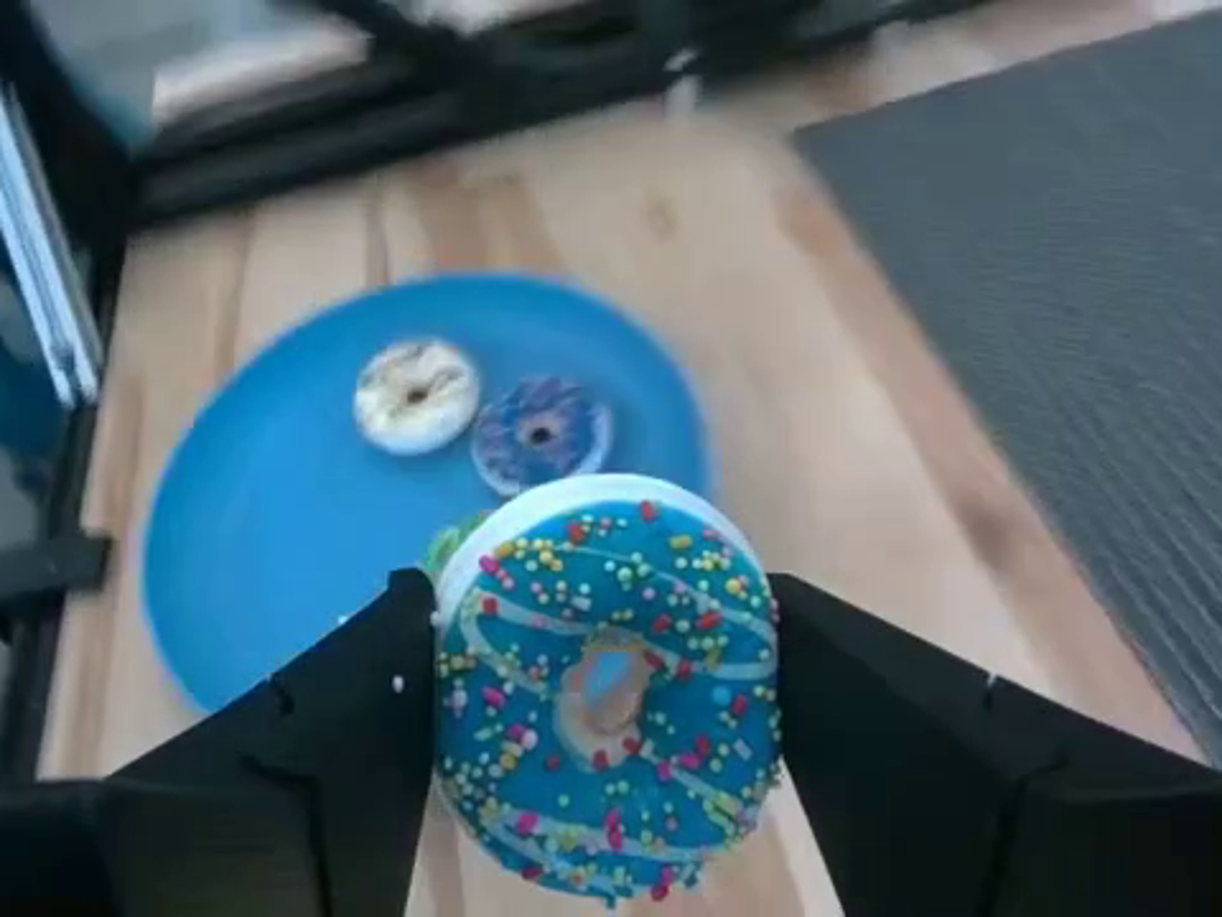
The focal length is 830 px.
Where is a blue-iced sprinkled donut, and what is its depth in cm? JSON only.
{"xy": [612, 612], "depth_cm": 9.7}
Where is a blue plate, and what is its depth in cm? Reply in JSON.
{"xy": [296, 513], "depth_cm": 31.6}
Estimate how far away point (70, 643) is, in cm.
31.2
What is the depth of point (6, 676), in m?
0.310
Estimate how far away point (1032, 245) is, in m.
0.333
